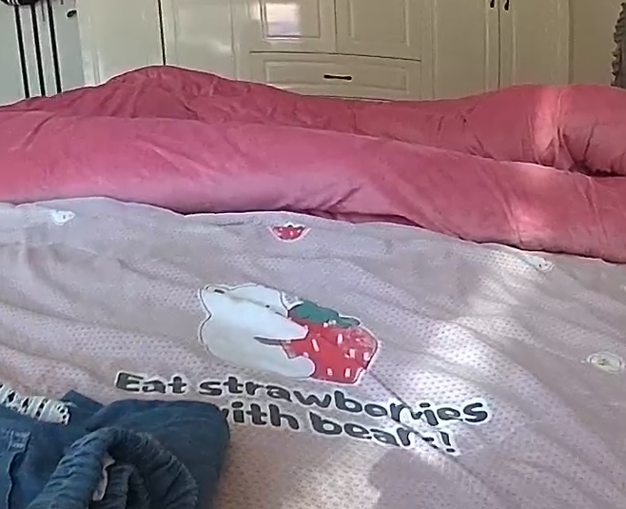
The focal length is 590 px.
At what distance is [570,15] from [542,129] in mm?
2118

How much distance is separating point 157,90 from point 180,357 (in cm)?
121.2

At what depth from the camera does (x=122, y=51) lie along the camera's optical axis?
8.571 ft

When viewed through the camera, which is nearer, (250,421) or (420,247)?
(250,421)

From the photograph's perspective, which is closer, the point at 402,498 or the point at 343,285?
the point at 402,498

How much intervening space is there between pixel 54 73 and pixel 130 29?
87.8 cm

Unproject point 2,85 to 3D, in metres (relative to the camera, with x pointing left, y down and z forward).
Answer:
(1.783, -1.140, 3.130)

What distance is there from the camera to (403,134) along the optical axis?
1151 millimetres

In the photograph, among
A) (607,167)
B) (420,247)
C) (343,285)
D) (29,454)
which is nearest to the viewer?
(29,454)

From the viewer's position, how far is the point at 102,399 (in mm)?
364

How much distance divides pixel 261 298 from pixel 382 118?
80.5 centimetres

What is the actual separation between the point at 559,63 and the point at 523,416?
282.8 cm

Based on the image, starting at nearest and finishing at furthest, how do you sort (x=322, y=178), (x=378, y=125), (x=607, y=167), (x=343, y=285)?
(x=343, y=285) → (x=322, y=178) → (x=607, y=167) → (x=378, y=125)

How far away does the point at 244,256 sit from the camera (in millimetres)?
609

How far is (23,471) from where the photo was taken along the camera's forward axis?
0.230m

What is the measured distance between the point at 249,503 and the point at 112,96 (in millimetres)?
1261

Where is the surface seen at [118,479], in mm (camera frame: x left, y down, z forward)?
(82, 96, 227)

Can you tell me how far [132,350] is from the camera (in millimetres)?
429

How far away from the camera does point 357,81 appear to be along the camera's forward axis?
2.724 meters

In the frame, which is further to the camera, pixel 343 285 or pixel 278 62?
pixel 278 62

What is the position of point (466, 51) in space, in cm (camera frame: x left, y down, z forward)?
(-78.9, -100.6, 268.5)

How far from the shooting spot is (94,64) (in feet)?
8.616

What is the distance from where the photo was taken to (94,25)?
2.537 meters
